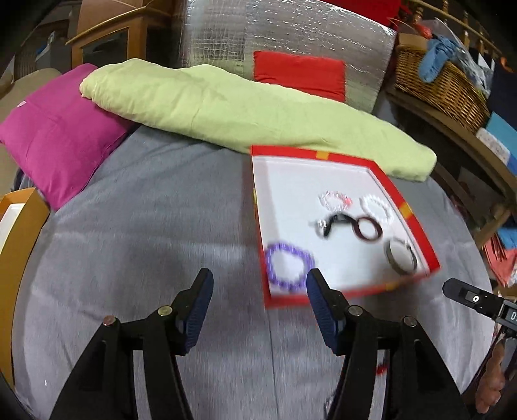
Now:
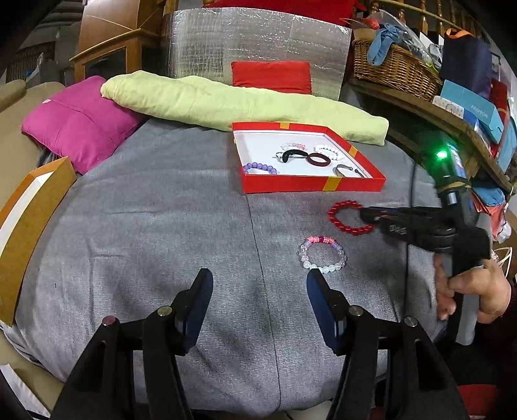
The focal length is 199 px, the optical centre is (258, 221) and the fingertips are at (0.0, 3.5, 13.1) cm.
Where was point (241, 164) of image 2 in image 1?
[262, 245]
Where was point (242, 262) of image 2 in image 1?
out of view
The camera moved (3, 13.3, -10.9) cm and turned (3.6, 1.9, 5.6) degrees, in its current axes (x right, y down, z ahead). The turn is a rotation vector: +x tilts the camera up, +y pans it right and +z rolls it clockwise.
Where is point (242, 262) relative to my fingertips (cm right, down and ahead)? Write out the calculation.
Match in image 1: out of view, so can't triangulate
Depth ≈ 19.8 cm
Right of the camera = (x − centre x) × depth ÷ focal length = (242 − 258) × 19.8 ÷ 199 = -1.6 cm
Down from the camera = (y − centre y) × depth ÷ focal length = (262 − 221) × 19.8 ÷ 199 = 4.1 cm
From the fingertips = (right, down, depth) − fingertips = (-1.6, 4.1, 19.8) − (0.0, 3.5, 13.1) = (-1.6, 0.6, 6.7) cm
Between the fingers? no
